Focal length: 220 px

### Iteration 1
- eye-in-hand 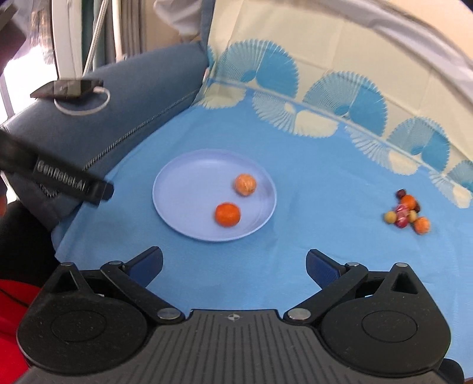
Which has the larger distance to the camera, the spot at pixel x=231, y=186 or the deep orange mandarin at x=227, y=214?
The spot at pixel x=231, y=186

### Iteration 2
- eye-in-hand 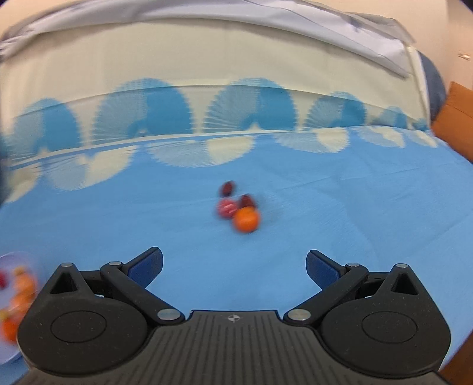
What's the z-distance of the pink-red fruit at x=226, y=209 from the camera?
333 mm
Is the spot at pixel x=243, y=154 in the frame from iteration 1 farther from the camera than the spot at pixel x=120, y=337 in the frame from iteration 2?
Yes
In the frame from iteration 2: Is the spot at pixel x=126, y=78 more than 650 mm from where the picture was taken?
No

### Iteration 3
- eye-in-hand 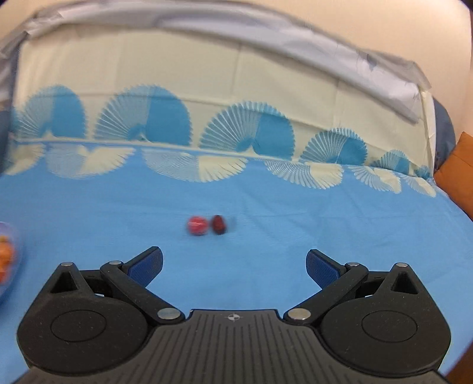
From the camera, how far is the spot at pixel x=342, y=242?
381 mm
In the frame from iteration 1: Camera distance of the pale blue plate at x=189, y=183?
378 mm
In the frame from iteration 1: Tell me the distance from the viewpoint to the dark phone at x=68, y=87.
280 mm
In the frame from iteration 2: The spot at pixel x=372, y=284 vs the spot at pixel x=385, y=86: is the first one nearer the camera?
Yes
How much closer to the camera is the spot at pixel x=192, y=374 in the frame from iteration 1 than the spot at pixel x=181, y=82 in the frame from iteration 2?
454 mm
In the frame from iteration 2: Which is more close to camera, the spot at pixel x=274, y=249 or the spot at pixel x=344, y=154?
The spot at pixel x=274, y=249
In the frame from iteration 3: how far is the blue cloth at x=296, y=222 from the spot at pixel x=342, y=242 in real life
102 mm
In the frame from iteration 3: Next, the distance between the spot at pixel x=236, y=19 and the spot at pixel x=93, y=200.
562 mm
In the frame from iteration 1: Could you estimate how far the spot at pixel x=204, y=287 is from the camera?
262 mm
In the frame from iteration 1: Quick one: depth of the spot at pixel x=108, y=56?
671 mm
